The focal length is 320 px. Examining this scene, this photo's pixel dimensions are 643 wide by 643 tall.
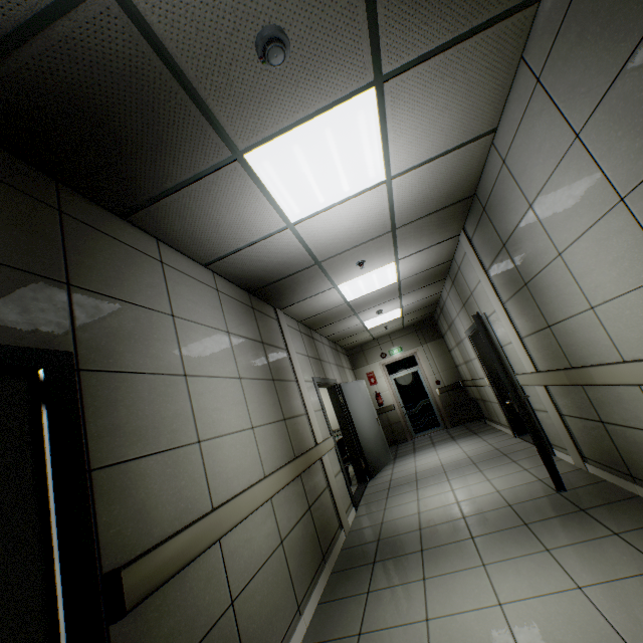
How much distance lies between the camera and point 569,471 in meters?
3.80

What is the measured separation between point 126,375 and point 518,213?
3.43m

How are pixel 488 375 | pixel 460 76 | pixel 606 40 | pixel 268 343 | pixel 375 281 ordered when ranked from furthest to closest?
pixel 488 375
pixel 375 281
pixel 268 343
pixel 460 76
pixel 606 40

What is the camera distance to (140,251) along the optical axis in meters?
2.43

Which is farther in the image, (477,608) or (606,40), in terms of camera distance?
(477,608)

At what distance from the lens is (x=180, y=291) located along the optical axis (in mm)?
2740

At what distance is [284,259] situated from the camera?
3.70 meters

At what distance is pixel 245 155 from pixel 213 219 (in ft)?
2.24

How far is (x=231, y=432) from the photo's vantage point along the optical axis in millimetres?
2664

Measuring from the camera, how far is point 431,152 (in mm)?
2775

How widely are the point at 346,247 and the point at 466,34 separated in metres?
2.23

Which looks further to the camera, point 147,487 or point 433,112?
point 433,112

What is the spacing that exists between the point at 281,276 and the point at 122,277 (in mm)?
2130

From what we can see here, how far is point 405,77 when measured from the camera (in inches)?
79.9

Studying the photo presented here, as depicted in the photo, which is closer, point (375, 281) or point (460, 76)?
point (460, 76)

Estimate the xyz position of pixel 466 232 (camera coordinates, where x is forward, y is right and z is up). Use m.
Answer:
(4.48, 2.02, 1.24)

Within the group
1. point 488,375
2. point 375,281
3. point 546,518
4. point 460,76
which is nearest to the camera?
point 460,76

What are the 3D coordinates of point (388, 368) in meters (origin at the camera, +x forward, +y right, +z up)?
(10.56, 2.20, -1.53)

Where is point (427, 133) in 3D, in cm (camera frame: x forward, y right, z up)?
(254, 84, 149)

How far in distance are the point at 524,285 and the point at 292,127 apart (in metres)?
2.84

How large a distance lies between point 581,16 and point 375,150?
1288 millimetres

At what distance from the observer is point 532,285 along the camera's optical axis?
3.26m

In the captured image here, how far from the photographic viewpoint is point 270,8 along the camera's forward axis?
1.48 metres
